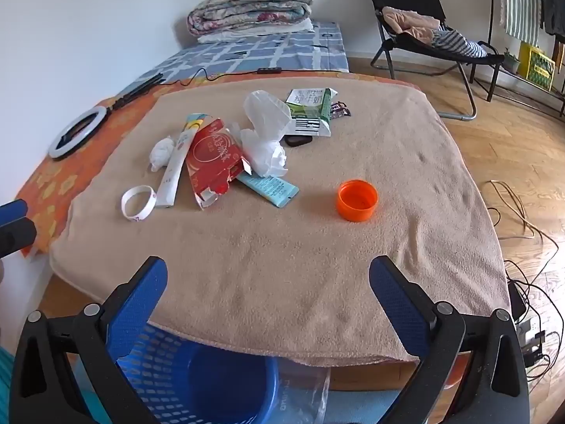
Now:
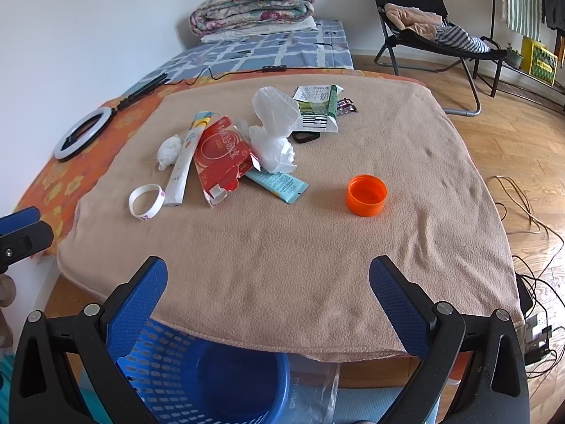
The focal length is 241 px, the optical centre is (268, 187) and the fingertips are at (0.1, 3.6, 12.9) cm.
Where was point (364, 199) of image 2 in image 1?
[354, 204]
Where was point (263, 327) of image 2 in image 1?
[251, 330]
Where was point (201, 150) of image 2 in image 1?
[193, 152]
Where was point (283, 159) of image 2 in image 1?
[274, 163]
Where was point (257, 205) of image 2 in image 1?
[247, 208]
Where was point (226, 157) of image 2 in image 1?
[217, 160]
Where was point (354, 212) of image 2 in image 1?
[343, 217]
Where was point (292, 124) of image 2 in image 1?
[283, 128]
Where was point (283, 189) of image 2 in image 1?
[273, 193]
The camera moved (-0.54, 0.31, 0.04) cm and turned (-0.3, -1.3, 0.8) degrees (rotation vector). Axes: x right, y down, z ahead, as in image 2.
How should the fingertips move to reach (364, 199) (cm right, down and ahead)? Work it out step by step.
Match in image 1: (354, 204)
Lens distortion: small
Without the rotation = (354, 204) rotated by (0.3, 1.3, -0.8) degrees = (360, 202)
Disparity in x = 360 − 364 = -4 px, too small to triangulate
Estimated depth ≈ 27.0 cm
Right of the camera ≈ 11.4 cm
Down from the camera ≈ 1.4 cm
Offset = (right, down, depth) − fingertips = (11.4, 1.4, 27.0) − (0.1, 3.6, 12.9) = (11.3, -2.2, 14.1) cm
Between the fingers? no
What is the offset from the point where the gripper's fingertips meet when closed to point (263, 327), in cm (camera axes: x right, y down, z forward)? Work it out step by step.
Match in image 1: (251, 330)
Lens distortion: too large to triangulate
Estimated depth ≈ 19.4 cm
Right of the camera ≈ -0.4 cm
Down from the camera ≈ 12.7 cm
Offset = (right, down, depth) − fingertips = (-0.4, 12.7, 19.4) − (0.1, 3.6, 12.9) = (-0.5, 9.1, 6.5) cm
Between the fingers? no
